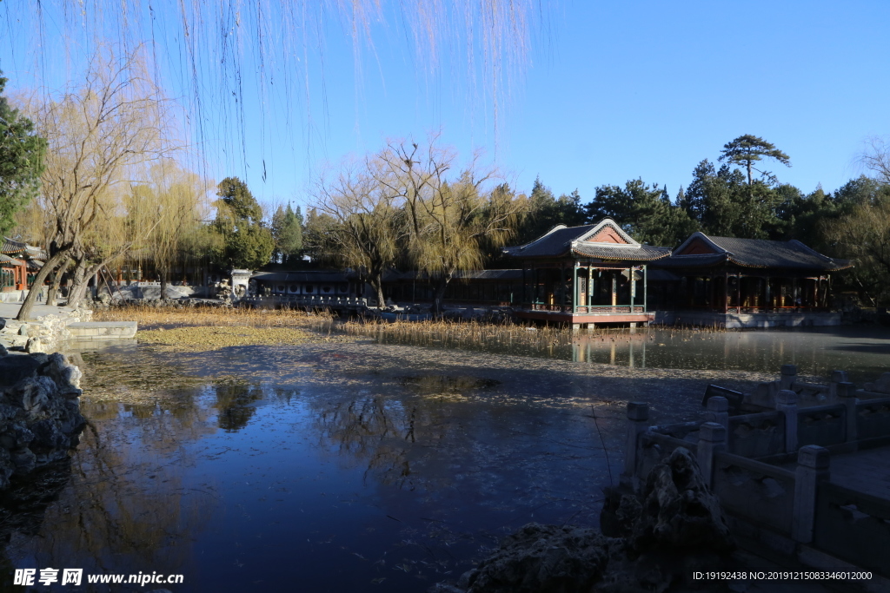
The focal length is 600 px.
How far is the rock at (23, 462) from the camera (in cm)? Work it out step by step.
Edges: (23, 447), (23, 475)
Actual span ~ 29.5 cm
Span in pixels = 475 - 447 = 28 px
Distance from the camera = focal length * actual span / span in pixels = 600 * 29.5 / 28 = 632.1 cm
